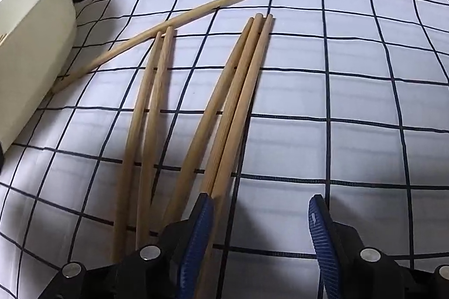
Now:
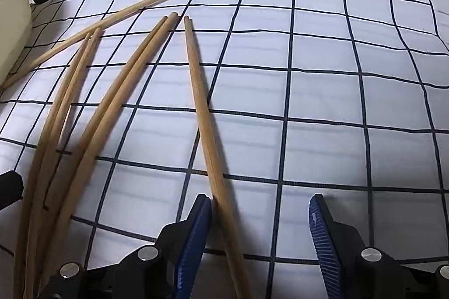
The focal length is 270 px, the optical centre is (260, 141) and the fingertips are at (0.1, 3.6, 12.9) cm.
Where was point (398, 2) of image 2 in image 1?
out of view
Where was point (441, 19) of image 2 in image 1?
out of view
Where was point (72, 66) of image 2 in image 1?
[149, 68]
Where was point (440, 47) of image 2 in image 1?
out of view
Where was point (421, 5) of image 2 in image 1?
out of view
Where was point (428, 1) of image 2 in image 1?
out of view
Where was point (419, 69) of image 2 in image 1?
out of view
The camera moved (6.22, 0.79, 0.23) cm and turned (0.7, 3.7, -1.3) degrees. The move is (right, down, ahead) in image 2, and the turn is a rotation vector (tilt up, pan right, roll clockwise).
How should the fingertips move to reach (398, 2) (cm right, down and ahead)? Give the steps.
Same point in image 1: out of view, so can't triangulate
Depth by eye ≈ 21.2 cm
Right of the camera ≈ 13.4 cm
Down from the camera ≈ -13.5 cm
From the fingertips = (right, down, depth) - fingertips = (13.4, -13.5, 21.2) - (0.1, 3.6, 12.9) = (13.3, -17.1, 8.3) cm
Between the fingers? no
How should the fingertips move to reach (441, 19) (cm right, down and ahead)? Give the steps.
Same point in image 1: out of view, so can't triangulate
Depth by eye ≈ 20.4 cm
Right of the camera ≈ 18.1 cm
Down from the camera ≈ -12.1 cm
From the fingertips = (right, down, depth) - fingertips = (18.1, -12.1, 20.4) - (0.1, 3.6, 12.9) = (18.0, -15.7, 7.5) cm
Between the fingers? no
